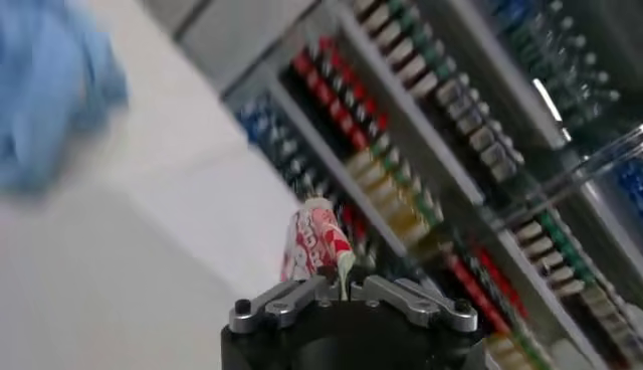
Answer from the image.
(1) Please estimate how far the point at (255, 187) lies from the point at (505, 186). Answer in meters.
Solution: 1.076
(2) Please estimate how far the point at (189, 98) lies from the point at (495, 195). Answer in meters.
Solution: 1.138
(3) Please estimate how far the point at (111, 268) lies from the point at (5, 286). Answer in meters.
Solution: 0.066
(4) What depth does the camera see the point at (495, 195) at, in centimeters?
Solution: 124.0
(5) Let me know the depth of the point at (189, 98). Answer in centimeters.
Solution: 51.2
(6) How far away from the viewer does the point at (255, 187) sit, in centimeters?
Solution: 51.8
